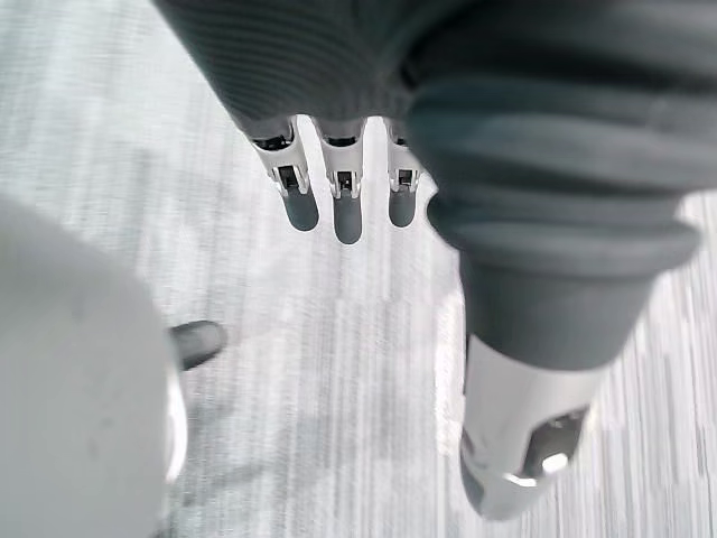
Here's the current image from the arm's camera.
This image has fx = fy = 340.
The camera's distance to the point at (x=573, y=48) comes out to 4.6 cm.
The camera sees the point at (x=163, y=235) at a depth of 51.4 cm.
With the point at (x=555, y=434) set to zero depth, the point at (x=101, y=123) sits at 45.6 cm.
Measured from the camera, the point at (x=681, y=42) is 4.4 cm away.
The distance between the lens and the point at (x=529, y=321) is 5.0 cm.
